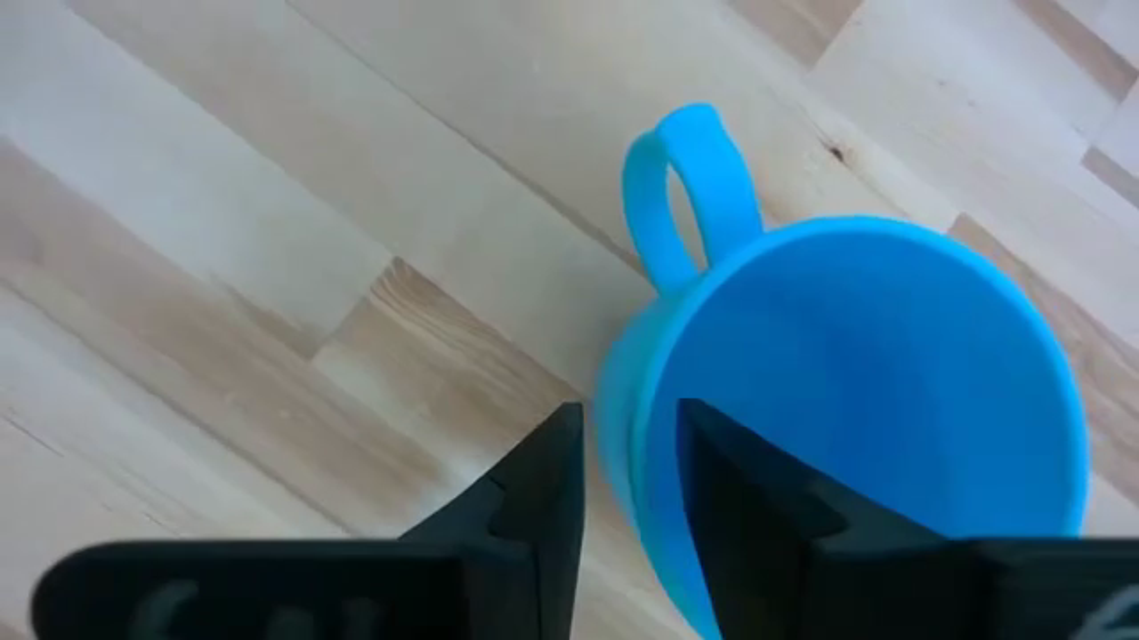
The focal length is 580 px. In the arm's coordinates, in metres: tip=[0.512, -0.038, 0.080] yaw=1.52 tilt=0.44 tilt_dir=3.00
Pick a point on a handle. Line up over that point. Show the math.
Handle: at (689, 144)
Where the gripper would land: (628, 426)
Offset right in the image ≈ 0.012 m
Offset up in the image ≈ 0.056 m
Image right, in the arm's axes = (cos(yaw), sin(yaw)) = (cos(1.52), sin(1.52)) = (0.051, 0.999)
Image up, in the arm's axes = (-sin(yaw), cos(yaw)) = (-0.999, 0.051)
Move = offset right × image right + offset up × image up = 0.012 × (0.051, 0.999) + 0.056 × (-0.999, 0.051) = (-0.055, 0.015) m
Target = tip + move = (0.512, -0.038) + (-0.055, 0.015) = (0.457, -0.023) m
Distance to move = √((-0.055)² + 0.015²) = 0.057 m
Already lined up (within 0.02 m)? 0.057 ≥ 0.02, so no
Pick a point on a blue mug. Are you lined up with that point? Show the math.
Blue mug: at (848, 335)
Where the gripper would land: (628, 426)
Offset right in the image ≈ 0.066 m
Offset up in the image ≈ 0.021 m
Image right, in the arm's axes = (cos(yaw), sin(yaw)) = (cos(1.52), sin(1.52)) = (0.051, 0.999)
Image up, in the arm's axes = (-sin(yaw), cos(yaw)) = (-0.999, 0.051)
Move = offset right × image right + offset up × image up = 0.066 × (0.051, 0.999) + 0.021 × (-0.999, 0.051) = (-0.018, 0.067) m
Target = tip + move = (0.512, -0.038) + (-0.018, 0.067) = (0.494, 0.029) m
Distance to move = √((-0.018)² + 0.067²) = 0.069 m
Lined up (within 0.02 m)? 0.069 ≥ 0.02, so no
